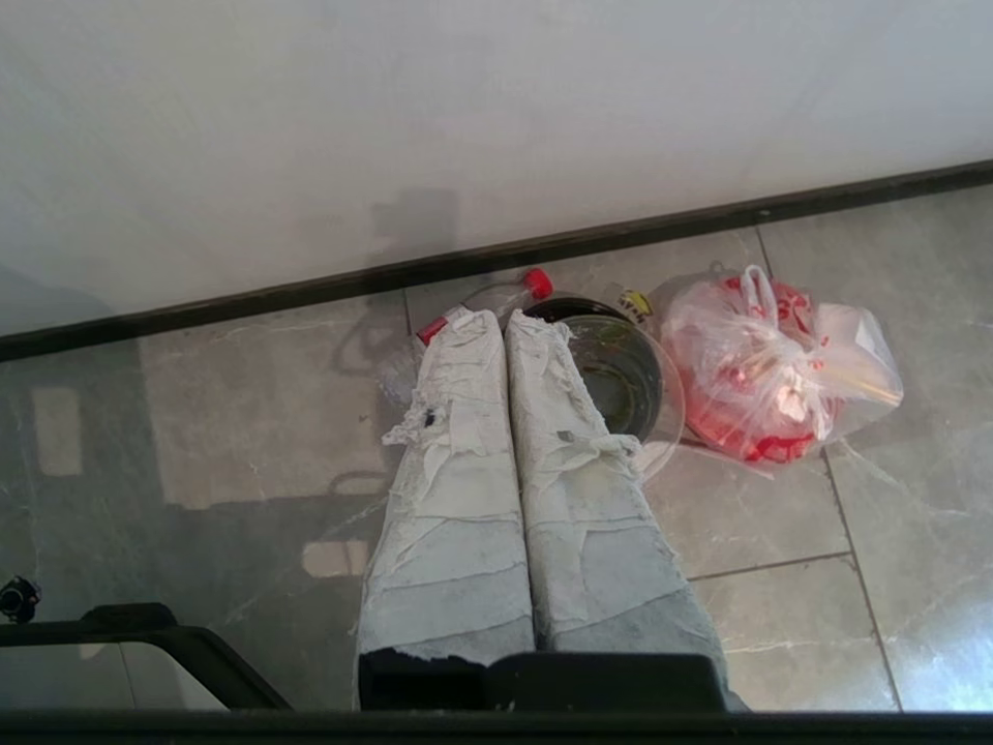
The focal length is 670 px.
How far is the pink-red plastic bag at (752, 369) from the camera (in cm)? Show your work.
True size ≈ 18.9 cm
Edge pixels: (684, 391), (879, 330)
Size in the image = sqrt((879 - 684)^2 + (391 - 330)^2) = 204 px
Distance = focal length * true size / size in the image = 670 * 18.9 / 204 = 62.1 cm
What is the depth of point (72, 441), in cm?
74.2
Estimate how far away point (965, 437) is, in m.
0.688
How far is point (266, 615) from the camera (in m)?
0.685
